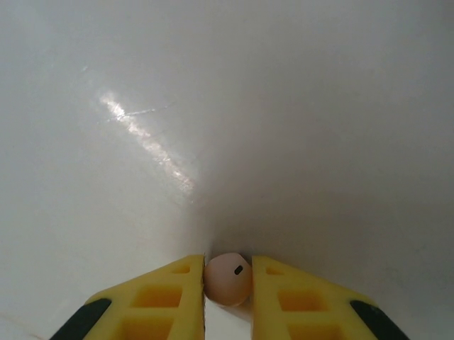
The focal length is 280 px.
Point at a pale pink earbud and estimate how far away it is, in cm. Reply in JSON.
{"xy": [228, 274], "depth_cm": 8.3}
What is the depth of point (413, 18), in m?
0.064
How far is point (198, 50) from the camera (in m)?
0.077
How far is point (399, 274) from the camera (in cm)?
8.3
